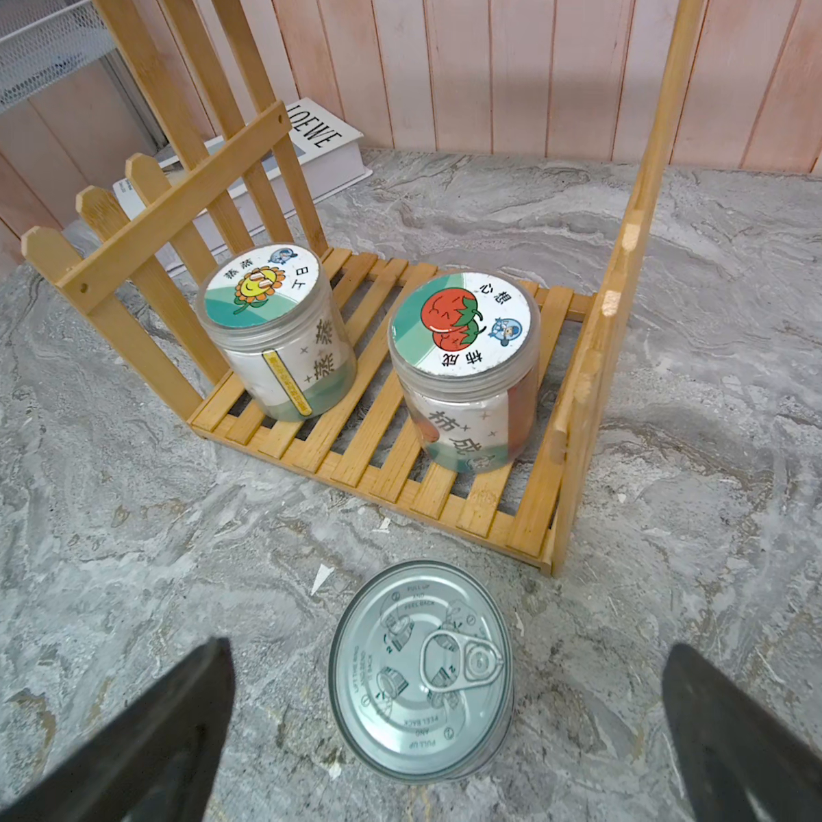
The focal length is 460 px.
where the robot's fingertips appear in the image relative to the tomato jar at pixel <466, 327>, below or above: below
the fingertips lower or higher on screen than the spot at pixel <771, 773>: higher
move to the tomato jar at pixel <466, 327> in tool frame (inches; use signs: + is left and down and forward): 0, 0, 7
